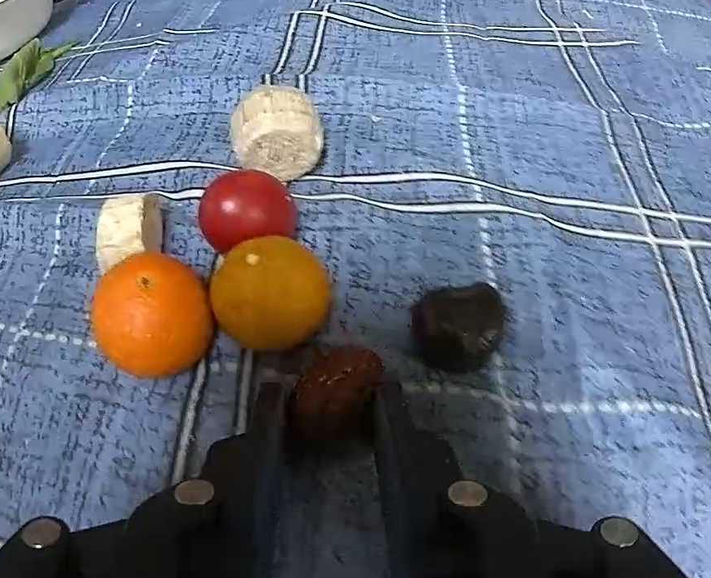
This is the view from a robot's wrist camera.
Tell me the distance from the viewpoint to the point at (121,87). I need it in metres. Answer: About 0.222 metres.
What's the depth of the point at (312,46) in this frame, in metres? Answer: Looks like 0.247 metres.
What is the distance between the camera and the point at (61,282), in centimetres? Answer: Its depth is about 15.6 centimetres.
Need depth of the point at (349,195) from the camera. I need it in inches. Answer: The depth is 7.0 inches.
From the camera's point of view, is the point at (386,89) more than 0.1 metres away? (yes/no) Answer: Yes
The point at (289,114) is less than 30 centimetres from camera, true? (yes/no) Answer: Yes
